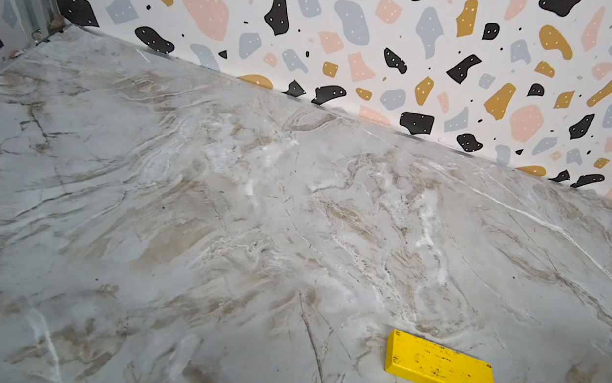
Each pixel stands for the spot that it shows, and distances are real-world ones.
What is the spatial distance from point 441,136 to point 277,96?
0.884ft

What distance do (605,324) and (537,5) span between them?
371 millimetres

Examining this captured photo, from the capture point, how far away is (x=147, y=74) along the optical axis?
436 millimetres

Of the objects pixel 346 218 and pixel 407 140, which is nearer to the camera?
pixel 346 218

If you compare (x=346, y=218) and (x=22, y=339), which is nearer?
(x=22, y=339)

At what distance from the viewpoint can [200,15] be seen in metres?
0.471

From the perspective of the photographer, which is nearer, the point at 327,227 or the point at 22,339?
the point at 22,339

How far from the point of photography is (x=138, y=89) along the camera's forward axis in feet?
1.353

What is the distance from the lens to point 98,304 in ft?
0.781

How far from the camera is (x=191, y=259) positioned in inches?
10.88

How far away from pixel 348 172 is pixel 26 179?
297 millimetres

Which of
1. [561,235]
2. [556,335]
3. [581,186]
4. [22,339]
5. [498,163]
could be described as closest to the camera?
[22,339]

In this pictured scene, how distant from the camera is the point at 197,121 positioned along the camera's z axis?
39.8 centimetres

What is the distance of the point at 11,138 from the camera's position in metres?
0.321

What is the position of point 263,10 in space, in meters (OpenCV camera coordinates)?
(-0.051, -0.215, 0.457)

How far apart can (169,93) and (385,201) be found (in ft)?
0.923

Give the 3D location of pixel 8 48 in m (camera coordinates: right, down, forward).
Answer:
(-0.354, -0.158, 0.459)

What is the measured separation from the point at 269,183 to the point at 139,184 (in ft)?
0.385

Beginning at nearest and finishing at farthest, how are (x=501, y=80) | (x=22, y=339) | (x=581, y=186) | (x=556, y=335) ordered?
(x=22, y=339) < (x=556, y=335) < (x=501, y=80) < (x=581, y=186)

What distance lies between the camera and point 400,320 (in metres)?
0.278

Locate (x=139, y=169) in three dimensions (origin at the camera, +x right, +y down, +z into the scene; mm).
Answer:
(-152, -17, 330)

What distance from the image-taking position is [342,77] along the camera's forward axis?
1.621 feet

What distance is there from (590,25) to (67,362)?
0.630 m
